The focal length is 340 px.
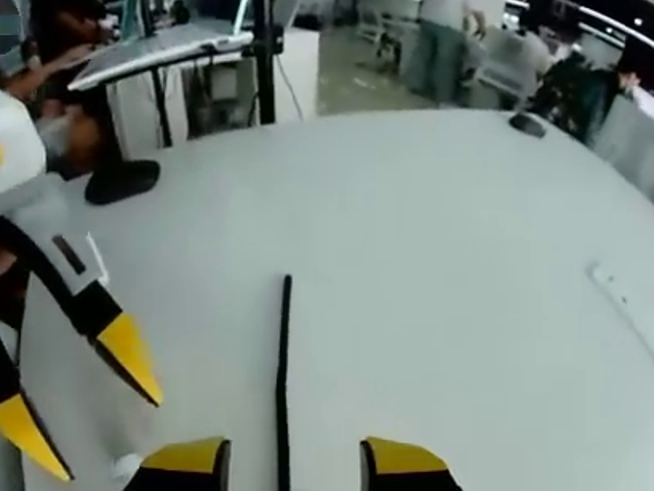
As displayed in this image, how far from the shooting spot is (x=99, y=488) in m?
0.129

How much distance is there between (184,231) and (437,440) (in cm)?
28.4

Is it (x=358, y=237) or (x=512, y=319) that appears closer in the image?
(x=512, y=319)

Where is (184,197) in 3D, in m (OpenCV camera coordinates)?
(-0.158, -0.057, 0.354)

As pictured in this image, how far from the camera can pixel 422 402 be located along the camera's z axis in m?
0.202

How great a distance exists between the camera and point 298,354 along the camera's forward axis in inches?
8.78

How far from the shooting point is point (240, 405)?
0.623ft

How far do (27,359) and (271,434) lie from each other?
0.694 feet

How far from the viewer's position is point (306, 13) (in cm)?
416.6

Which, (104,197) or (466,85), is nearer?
(104,197)

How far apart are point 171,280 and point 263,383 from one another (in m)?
0.123

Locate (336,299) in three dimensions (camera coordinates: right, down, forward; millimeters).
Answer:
(8, 42, 263)

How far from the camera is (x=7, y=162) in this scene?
0.091 meters

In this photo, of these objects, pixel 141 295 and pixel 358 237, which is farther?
pixel 358 237

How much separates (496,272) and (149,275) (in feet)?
1.061

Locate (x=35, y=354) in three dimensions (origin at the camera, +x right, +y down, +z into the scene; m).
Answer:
(-0.234, 0.084, 0.188)

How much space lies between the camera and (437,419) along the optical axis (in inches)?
7.60

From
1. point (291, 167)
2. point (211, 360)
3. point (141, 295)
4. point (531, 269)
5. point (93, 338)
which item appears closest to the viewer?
point (93, 338)

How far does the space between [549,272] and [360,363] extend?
0.246 meters

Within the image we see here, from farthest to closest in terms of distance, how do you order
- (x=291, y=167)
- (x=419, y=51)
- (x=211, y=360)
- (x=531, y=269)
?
(x=419, y=51) > (x=291, y=167) > (x=531, y=269) > (x=211, y=360)

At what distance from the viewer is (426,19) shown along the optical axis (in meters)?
2.771

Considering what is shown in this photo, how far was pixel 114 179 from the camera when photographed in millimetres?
344

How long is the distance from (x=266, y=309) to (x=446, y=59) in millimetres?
3350
